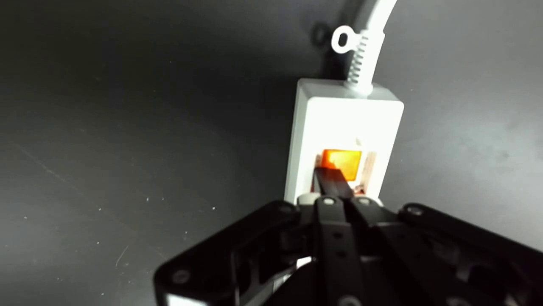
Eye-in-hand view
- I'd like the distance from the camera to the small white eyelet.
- 167 millimetres
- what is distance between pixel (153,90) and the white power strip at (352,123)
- 115 millimetres
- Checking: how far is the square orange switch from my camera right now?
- 170 millimetres
